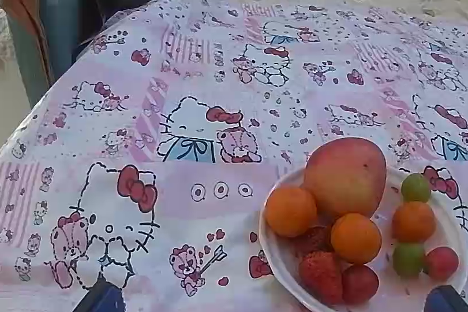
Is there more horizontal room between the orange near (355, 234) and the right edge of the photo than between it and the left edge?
no
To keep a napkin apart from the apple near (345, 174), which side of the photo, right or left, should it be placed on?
left
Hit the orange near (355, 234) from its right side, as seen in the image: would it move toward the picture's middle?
yes
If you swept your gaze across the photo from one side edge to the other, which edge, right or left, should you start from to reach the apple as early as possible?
right
